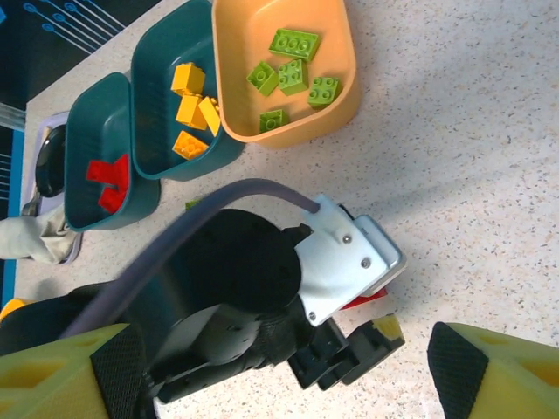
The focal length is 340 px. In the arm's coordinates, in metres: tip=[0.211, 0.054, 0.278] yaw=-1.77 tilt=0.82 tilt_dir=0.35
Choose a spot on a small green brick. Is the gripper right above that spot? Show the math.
Small green brick: at (263, 78)
Spot straight below the gripper: (424, 302)
Offset right in the image: about -0.162 m
Offset up in the image: about 0.274 m
Image right, in the arm's axes = (cos(yaw), sin(yaw)) = (cos(-1.77), sin(-1.77)) = (-0.198, -0.980)
Image up, in the arm's axes = (-sin(yaw), cos(yaw)) = (0.980, -0.198)
Move = offset right * image right + offset up * image up = -0.162 * (-0.198, -0.980) + 0.274 * (0.980, -0.198) = (0.301, 0.105) m
Target = tip + move = (0.211, 0.054) + (0.301, 0.105) = (0.512, 0.159) m
Distance to move = sqrt(0.301^2 + 0.105^2) = 0.319 m
Lined up (within 0.02 m)? 0.319 >= 0.02, so no
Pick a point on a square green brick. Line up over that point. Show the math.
Square green brick: at (272, 120)
Spot straight below the gripper: (424, 302)
Offset right in the image: about -0.147 m
Offset up in the image: about 0.212 m
Image right, in the arm's axes = (cos(yaw), sin(yaw)) = (cos(-1.77), sin(-1.77)) = (-0.198, -0.980)
Image up, in the arm's axes = (-sin(yaw), cos(yaw)) = (0.980, -0.198)
Move = offset right * image right + offset up * image up = -0.147 * (-0.198, -0.980) + 0.212 * (0.980, -0.198) = (0.237, 0.102) m
Target = tip + move = (0.211, 0.054) + (0.237, 0.102) = (0.448, 0.156) m
Distance to move = sqrt(0.237^2 + 0.102^2) = 0.258 m
Lined up before moving (within 0.02 m)? 0.258 >= 0.02, so no
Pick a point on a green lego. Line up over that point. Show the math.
Green lego: at (293, 44)
Spot straight below the gripper: (424, 302)
Offset right in the image: about -0.123 m
Offset up in the image: about 0.317 m
Image right, in the arm's axes = (cos(yaw), sin(yaw)) = (cos(-1.77), sin(-1.77)) = (-0.198, -0.980)
Image up, in the arm's axes = (-sin(yaw), cos(yaw)) = (0.980, -0.198)
Move = offset right * image right + offset up * image up = -0.123 * (-0.198, -0.980) + 0.317 * (0.980, -0.198) = (0.335, 0.058) m
Target = tip + move = (0.211, 0.054) + (0.335, 0.058) = (0.546, 0.112) m
Distance to move = sqrt(0.335^2 + 0.058^2) = 0.340 m
Lined up before moving (within 0.02 m)? 0.340 >= 0.02, so no
